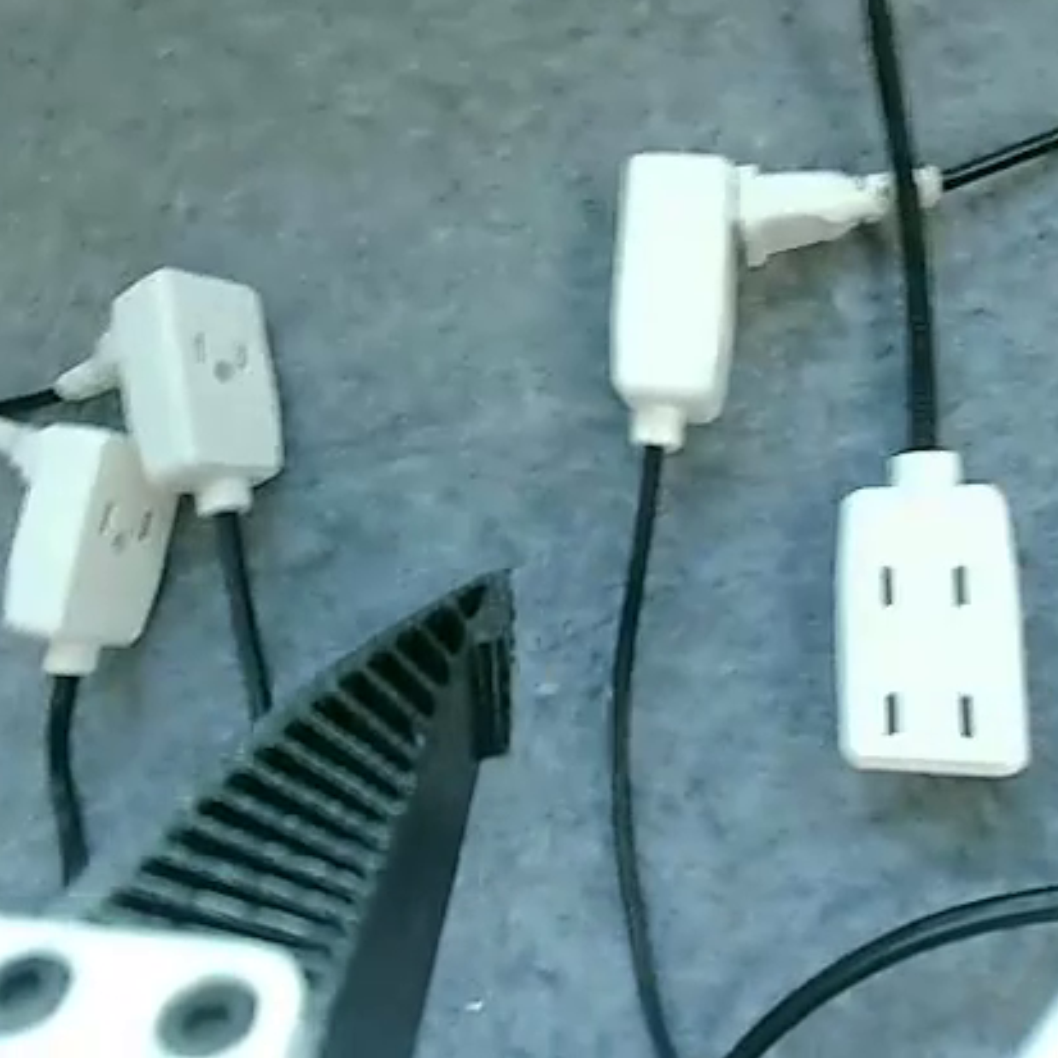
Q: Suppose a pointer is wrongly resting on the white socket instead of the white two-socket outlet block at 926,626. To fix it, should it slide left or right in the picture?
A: right
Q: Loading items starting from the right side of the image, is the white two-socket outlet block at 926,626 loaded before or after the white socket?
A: before
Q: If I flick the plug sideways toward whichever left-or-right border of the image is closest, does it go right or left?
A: right
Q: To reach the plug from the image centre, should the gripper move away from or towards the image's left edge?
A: away from
